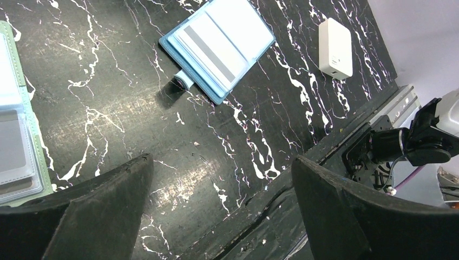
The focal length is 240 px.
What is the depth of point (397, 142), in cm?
40.9
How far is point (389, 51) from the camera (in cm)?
60.8
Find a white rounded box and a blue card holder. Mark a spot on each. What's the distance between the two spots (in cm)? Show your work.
White rounded box: at (335, 49), depth ~ 43.0 cm
Blue card holder: at (216, 46), depth ~ 30.0 cm
Difference across the image ~ 22.0 cm
Depth difference = 43.0 - 30.0 = 13.0 cm
Distance = sqrt(difference across the image**2 + depth difference**2) = sqrt(22.0**2 + 13.0**2) = 25.6 cm
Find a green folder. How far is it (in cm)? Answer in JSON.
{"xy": [21, 130], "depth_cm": 18.6}
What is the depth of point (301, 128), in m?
0.378
